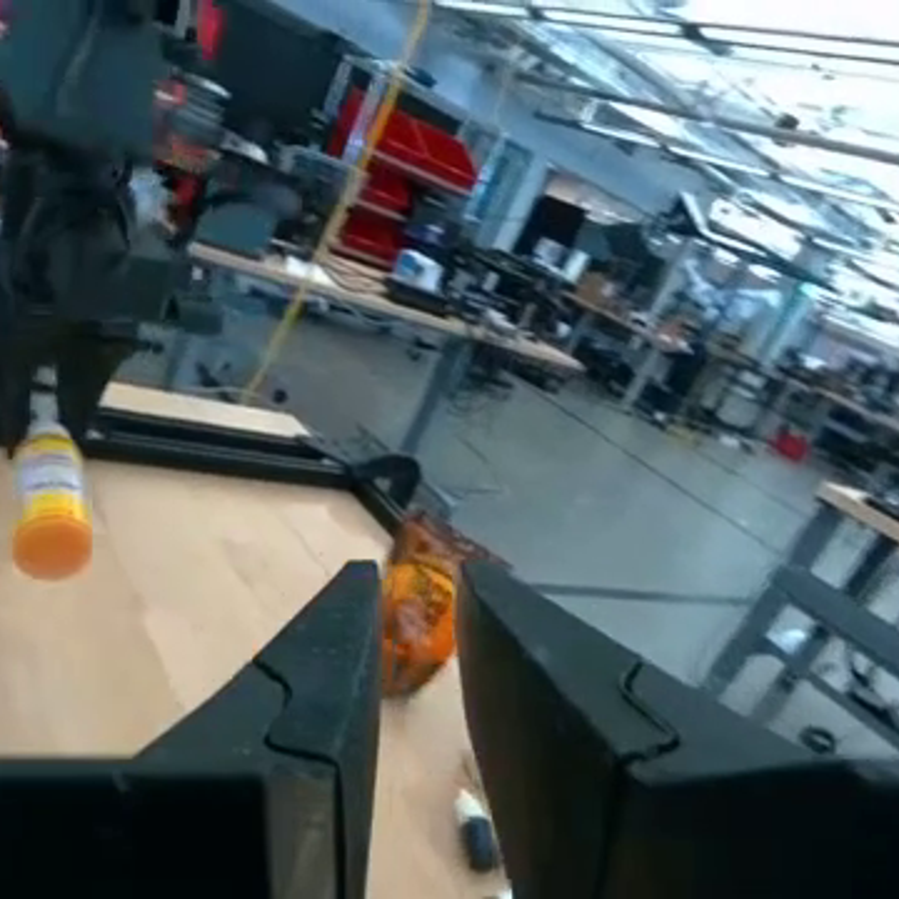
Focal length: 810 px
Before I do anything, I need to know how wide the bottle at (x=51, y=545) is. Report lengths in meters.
0.029
